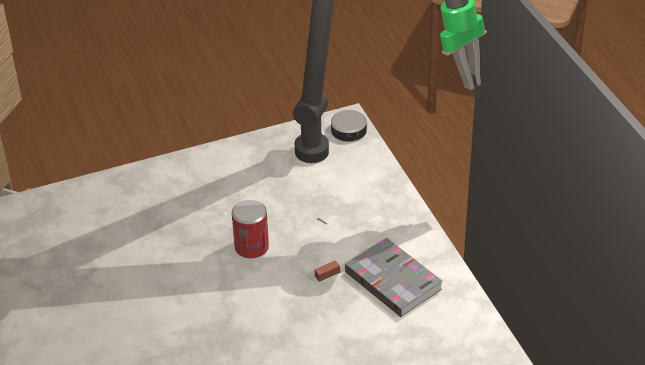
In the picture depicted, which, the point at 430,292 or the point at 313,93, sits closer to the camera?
the point at 430,292

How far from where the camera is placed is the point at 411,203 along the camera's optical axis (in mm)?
3018

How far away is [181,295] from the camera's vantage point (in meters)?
2.822

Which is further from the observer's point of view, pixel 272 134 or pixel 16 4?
pixel 16 4

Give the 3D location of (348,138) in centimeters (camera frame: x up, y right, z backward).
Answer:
(10.4, 6.1, -316.7)

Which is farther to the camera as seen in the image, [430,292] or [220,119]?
[220,119]

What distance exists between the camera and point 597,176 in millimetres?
2910

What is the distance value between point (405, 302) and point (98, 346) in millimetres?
627

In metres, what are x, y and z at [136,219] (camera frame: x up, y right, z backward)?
(-0.082, -0.412, -2.997)

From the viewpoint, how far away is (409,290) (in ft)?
9.129

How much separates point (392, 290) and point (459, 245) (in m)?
1.196

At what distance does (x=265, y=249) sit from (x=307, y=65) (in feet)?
1.361

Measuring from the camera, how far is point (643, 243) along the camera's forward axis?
2794mm

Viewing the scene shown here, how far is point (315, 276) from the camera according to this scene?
285.1 centimetres

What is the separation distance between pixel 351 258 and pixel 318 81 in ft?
1.318

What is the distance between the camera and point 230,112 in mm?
4436

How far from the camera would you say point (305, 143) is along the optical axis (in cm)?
310.8
